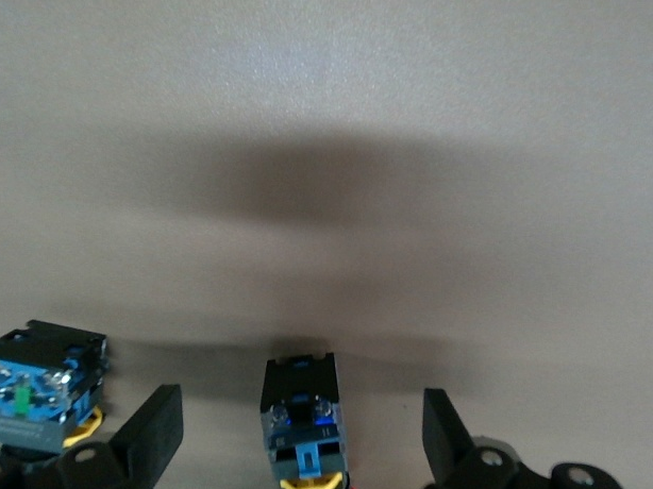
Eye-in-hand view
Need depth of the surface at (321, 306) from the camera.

17.2 centimeters

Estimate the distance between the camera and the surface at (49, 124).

15.2 centimeters

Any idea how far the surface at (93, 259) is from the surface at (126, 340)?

3.8 centimeters

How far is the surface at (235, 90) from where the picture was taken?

14.7 centimeters

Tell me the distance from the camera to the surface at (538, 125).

14.8 centimeters

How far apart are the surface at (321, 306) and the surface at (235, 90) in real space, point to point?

9.0 centimeters

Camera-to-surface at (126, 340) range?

17.9 centimeters

